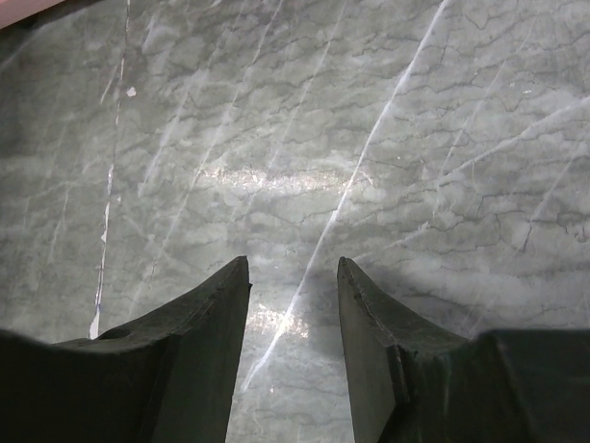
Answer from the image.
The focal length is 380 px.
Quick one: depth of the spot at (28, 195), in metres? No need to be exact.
0.24 m.

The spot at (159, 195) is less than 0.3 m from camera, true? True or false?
True.

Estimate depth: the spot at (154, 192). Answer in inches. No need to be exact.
8 in.

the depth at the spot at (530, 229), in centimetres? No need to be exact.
15 cm.

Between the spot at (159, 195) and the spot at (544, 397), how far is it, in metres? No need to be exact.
0.21 m.

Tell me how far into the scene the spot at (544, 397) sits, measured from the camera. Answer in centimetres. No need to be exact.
3 cm.

